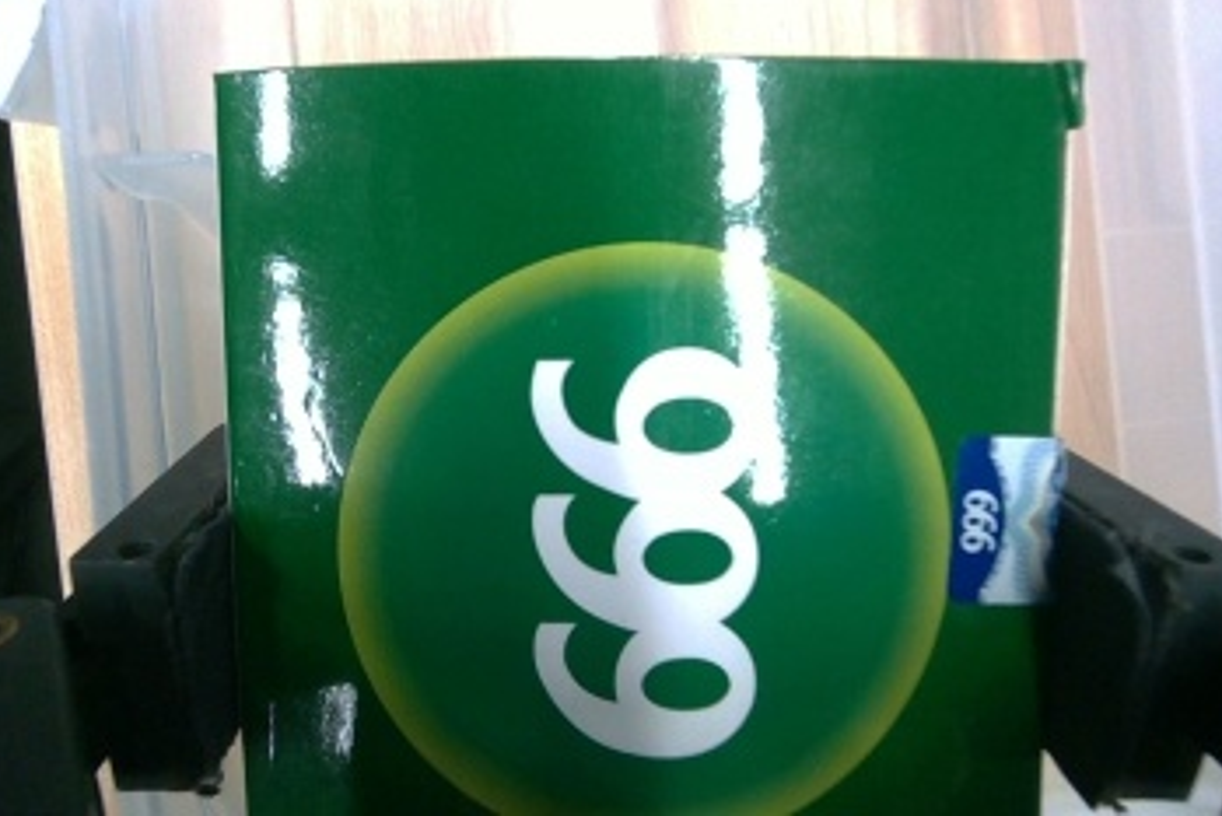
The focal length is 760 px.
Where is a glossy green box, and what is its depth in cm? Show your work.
Position in the image: (642, 295)
Opposite edges: (232, 436), (968, 436)
Apparent size = 968 - 232 = 736 px
Physical size: about 6.8 cm
Distance = focal length * physical size / apparent size = 760 * 6.8 / 736 = 7.0 cm
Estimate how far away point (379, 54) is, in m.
0.184
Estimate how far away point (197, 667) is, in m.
0.068
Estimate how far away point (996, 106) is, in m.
0.066
